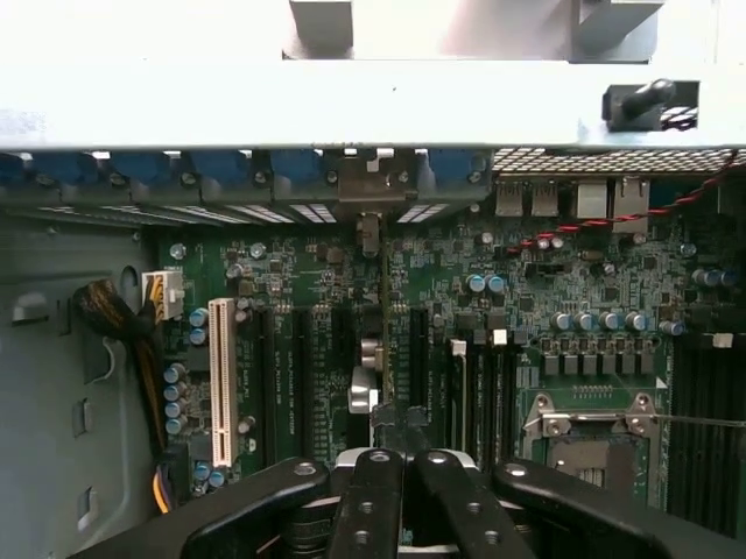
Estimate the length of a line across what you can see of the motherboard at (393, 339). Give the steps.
Actual size ≈ 27.4 cm
Opposite edges: (163, 334), (673, 347)
Size in the image = √((673 - 163)² + (347 - 334)²) = 510 px
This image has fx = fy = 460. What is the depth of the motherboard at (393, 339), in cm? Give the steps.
Depth = focal length · actual size / size in the image = 460 · 27.4 / 510 = 24.7 cm
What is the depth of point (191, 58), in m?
0.249
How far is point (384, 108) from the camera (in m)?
0.088
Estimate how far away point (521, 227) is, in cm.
23.9
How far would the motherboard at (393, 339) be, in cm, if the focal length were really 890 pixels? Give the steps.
Depth = focal length · actual size / size in the image = 890 · 27.4 / 510 = 47.8 cm
